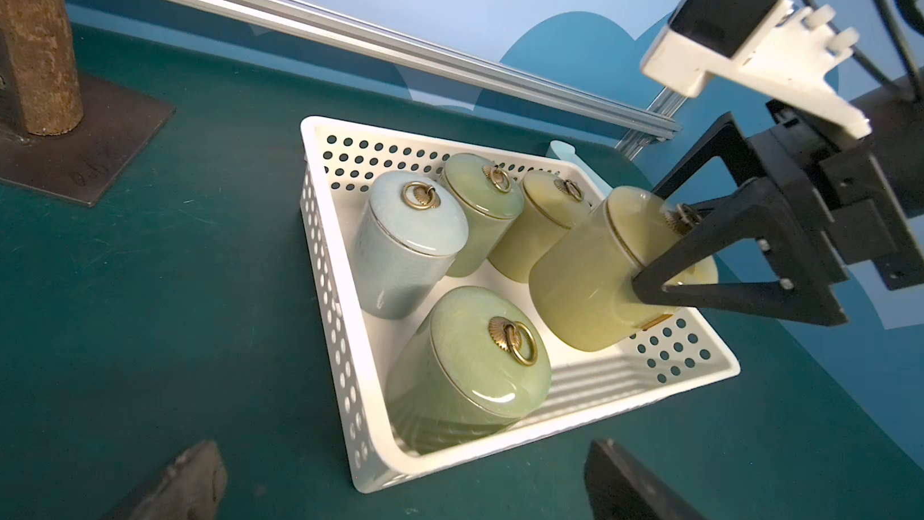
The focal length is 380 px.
Between the claim that the yellow-olive glazed ceramic tea canister at <581, 276> is further left than the pale blue canister at <410, 241> and the claim that the pale blue canister at <410, 241> is further left than the yellow-olive glazed ceramic tea canister at <581, 276>, which is mistaken, the second claim or the first claim?
The first claim
Putting the pale blue canister at <410, 241> into the spot the yellow-olive glazed ceramic tea canister at <581, 276> currently occupies means moving it which way in the image, left or right?
Right
Suppose the gripper picks items starting from the bottom of the frame and working up. Which of the large green canister at <470, 369> or the pale blue canister at <410, 241> does it pick first?
The large green canister
Once the picture is rotated 180 degrees, which would have the larger top-origin y pixel value, the large green canister at <470, 369> or the yellow-olive glazed ceramic tea canister at <581, 276>?
The yellow-olive glazed ceramic tea canister
